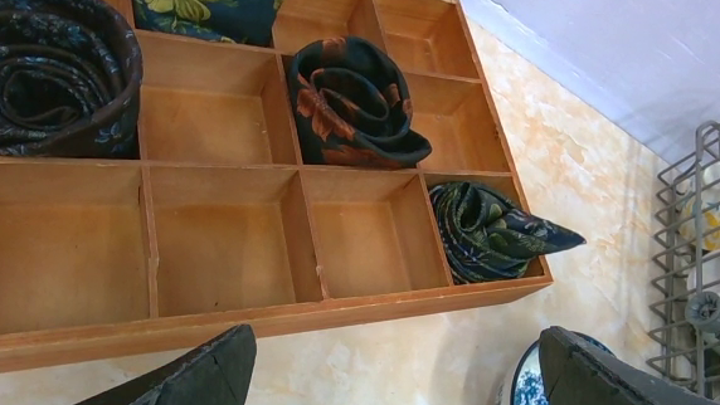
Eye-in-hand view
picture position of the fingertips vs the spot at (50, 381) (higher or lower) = higher
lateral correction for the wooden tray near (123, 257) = left: 15 centimetres
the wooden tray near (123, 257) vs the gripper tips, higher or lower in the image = higher
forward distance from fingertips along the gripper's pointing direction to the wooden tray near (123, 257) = 10 centimetres
